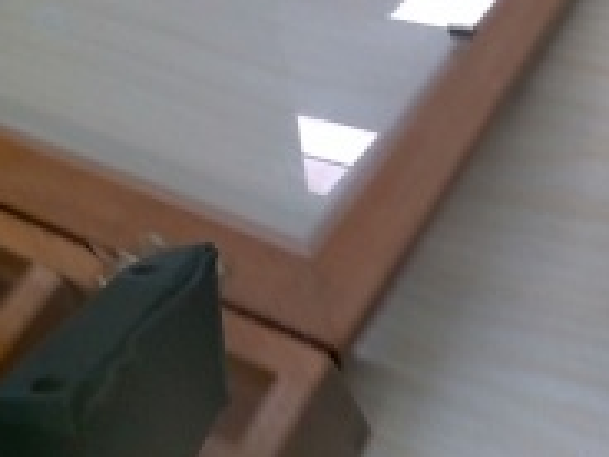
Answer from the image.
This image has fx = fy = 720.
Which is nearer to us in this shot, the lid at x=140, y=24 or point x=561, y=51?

point x=561, y=51

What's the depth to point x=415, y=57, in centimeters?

approx. 24.7cm

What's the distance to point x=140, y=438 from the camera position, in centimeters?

approx. 7.8cm

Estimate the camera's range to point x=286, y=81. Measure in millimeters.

approx. 255mm

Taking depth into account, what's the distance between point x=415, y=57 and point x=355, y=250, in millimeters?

approx. 111mm

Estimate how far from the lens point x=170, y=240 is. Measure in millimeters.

approx. 170mm

